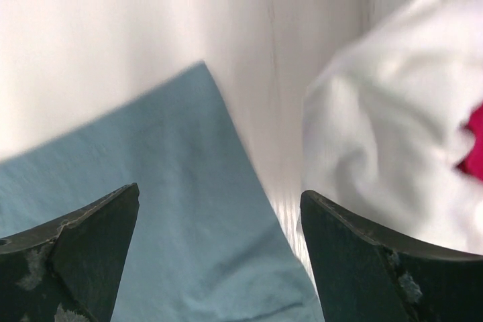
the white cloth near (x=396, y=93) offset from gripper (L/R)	right 6.3cm
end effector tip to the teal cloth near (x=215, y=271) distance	10.1cm
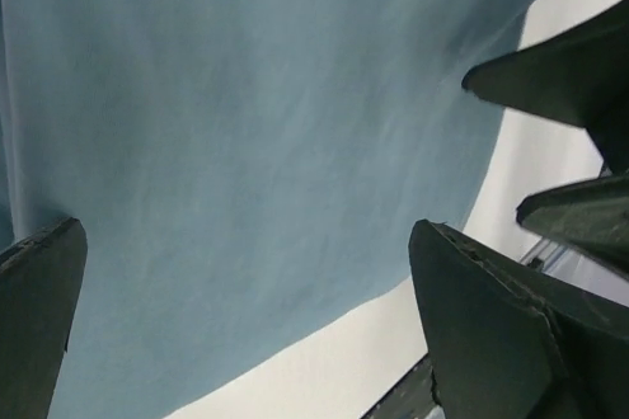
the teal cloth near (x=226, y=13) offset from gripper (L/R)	left 1.0cm
